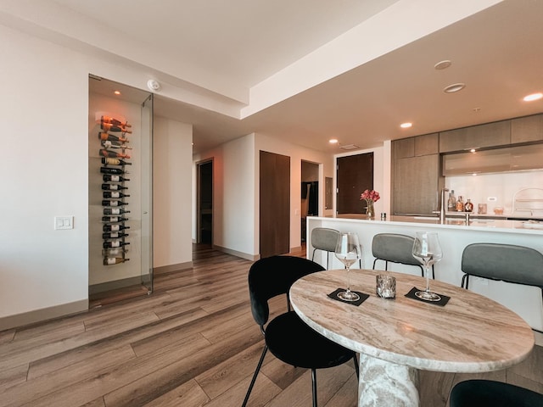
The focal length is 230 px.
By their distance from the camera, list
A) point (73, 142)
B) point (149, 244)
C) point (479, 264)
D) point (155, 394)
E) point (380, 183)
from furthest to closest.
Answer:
point (380, 183) > point (149, 244) > point (73, 142) > point (479, 264) > point (155, 394)

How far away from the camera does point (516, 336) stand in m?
0.74

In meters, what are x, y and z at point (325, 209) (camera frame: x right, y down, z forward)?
(1.50, 0.18, 6.43)

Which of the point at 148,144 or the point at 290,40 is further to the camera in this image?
the point at 148,144

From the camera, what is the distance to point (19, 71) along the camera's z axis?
2.20 m

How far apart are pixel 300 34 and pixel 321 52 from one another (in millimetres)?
333

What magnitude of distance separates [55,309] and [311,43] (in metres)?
3.96

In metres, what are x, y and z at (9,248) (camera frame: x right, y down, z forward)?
(-2.46, 0.43, 2.17)

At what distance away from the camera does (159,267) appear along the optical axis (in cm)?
382

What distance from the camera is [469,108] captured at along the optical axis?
3.32 meters

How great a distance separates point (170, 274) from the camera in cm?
384

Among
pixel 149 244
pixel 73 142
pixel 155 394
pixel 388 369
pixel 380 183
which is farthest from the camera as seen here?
pixel 380 183

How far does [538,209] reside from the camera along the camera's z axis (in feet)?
12.1

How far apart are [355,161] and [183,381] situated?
5917 mm

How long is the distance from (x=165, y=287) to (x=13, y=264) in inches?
61.1

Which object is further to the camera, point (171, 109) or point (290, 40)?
point (171, 109)

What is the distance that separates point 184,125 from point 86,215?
7.26ft

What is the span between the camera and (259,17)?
2.25 metres

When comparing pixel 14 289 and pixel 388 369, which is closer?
pixel 388 369

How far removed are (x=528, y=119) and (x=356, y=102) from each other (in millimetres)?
2800

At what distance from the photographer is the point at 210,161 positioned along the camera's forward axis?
6.00m

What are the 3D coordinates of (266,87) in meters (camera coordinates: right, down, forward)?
(-0.07, -1.71, 3.39)

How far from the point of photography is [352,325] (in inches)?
32.7
